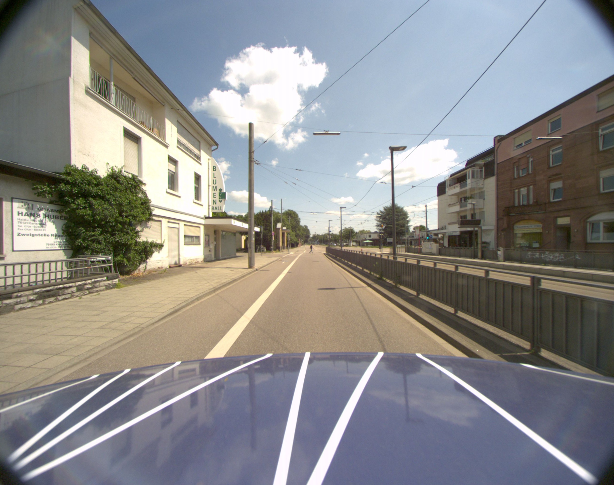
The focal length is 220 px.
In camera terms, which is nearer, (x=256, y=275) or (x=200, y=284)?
(x=200, y=284)

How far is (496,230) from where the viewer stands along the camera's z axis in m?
27.3

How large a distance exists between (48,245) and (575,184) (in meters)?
34.6

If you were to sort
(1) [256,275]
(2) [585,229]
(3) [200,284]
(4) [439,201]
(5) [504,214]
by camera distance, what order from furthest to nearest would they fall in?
(4) [439,201]
(5) [504,214]
(2) [585,229]
(1) [256,275]
(3) [200,284]

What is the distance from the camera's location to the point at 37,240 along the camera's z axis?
651 centimetres

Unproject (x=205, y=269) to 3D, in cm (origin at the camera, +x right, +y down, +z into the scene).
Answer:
(-646, 154, 1355)

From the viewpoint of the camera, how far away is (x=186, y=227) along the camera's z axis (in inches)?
572

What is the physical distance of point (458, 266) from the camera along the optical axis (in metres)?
16.9

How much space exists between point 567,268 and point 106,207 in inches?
873

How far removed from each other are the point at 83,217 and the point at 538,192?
115 feet

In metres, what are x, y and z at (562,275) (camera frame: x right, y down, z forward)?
(11.78, 1.40, 9.99)

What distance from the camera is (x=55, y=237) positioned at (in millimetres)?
6977

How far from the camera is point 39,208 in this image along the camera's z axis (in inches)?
259

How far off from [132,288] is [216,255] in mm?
12276

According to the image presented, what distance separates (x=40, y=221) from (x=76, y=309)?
11.9 ft

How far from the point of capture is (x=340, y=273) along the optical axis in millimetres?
12312

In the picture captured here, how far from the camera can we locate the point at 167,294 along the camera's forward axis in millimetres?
7088

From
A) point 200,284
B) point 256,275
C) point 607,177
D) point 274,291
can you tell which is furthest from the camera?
point 607,177

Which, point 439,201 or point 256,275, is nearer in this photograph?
point 256,275

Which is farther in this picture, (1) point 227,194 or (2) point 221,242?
(2) point 221,242

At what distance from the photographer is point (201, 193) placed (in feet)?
54.2

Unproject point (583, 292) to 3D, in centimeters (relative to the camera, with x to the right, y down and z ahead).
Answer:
(998, 174, 782)

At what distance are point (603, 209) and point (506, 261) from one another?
10.6 metres
